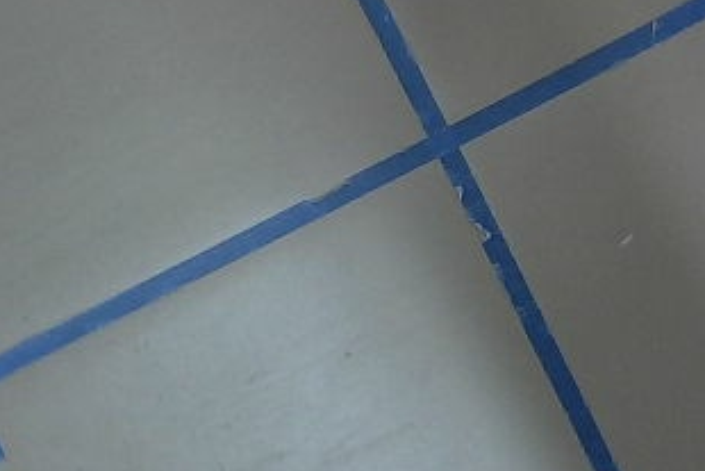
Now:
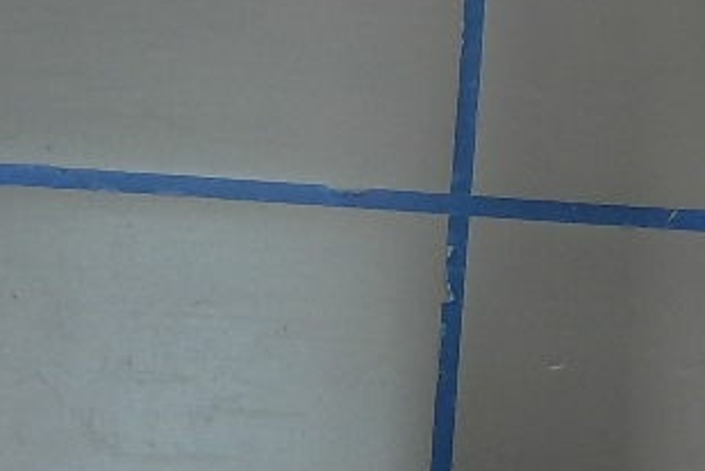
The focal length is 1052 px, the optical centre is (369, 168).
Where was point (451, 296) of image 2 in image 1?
[486, 234]
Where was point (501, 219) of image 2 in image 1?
[491, 132]
